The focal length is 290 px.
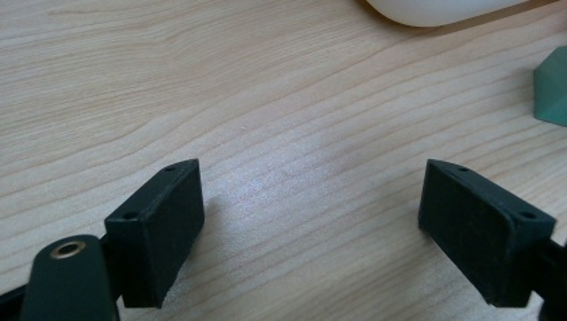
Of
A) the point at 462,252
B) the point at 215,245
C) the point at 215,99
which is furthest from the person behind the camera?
the point at 215,99

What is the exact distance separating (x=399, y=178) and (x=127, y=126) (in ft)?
0.37

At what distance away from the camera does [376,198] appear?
0.11m

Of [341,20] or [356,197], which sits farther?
[341,20]

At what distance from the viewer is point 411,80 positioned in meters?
0.13

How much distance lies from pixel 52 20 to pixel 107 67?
0.05 metres

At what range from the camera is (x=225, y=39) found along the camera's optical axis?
14.7cm

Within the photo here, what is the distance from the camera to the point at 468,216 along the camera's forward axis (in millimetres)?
68

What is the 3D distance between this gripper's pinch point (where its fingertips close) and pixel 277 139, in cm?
2.1

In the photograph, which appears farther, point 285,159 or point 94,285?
point 285,159

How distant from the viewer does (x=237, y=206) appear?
0.10 metres

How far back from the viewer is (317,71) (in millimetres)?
137

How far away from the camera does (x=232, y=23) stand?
15.3 cm

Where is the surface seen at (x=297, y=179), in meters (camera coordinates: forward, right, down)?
(0.110, 0.005, 0.007)

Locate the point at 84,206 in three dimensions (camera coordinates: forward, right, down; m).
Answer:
(0.105, -0.072, 0.017)

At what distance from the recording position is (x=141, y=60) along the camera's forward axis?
14.0cm

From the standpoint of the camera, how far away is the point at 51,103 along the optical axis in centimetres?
12.7

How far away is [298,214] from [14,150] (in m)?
0.12

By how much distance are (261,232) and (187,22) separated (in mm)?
121

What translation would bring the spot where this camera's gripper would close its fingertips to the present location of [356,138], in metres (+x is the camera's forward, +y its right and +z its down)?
(0.005, 0.020, -0.017)

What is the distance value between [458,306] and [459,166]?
0.147 ft

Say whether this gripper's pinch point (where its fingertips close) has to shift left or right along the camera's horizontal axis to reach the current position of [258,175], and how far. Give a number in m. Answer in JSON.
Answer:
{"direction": "left", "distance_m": 0.019}

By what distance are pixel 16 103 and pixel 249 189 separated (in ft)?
0.37

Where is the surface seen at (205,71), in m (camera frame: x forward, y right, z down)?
(0.137, -0.037, -0.042)

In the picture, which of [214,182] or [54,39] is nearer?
[214,182]

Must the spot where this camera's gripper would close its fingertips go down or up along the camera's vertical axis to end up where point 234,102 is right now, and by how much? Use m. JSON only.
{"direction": "up", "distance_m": 0.033}

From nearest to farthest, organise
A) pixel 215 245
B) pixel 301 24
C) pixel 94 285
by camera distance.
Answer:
pixel 94 285 < pixel 215 245 < pixel 301 24
